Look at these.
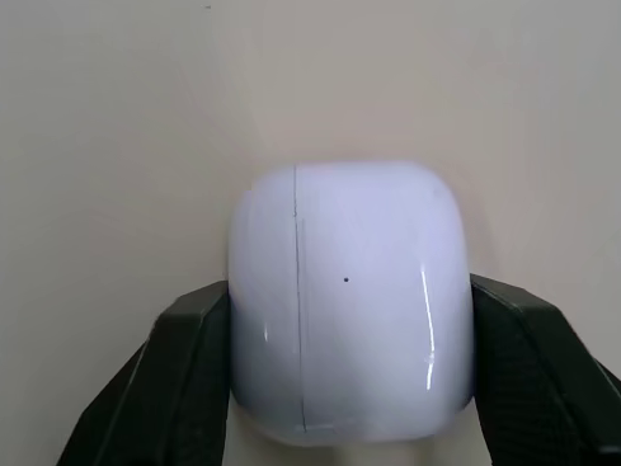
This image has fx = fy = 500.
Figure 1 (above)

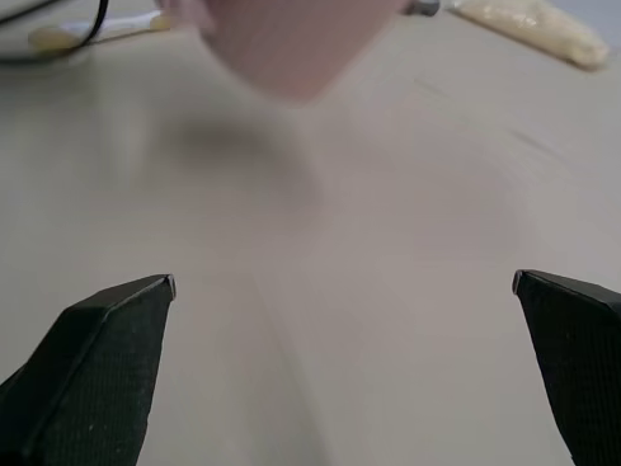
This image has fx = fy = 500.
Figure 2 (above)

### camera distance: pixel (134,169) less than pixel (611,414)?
No

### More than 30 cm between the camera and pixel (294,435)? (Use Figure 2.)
No

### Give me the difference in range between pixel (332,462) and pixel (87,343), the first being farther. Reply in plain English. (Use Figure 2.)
Depth difference is 8.8 cm.

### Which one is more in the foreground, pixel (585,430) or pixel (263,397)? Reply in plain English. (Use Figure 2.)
Pixel (585,430) is the nearer one.

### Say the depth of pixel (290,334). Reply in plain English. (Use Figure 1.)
I'd estimate 8.0 cm.

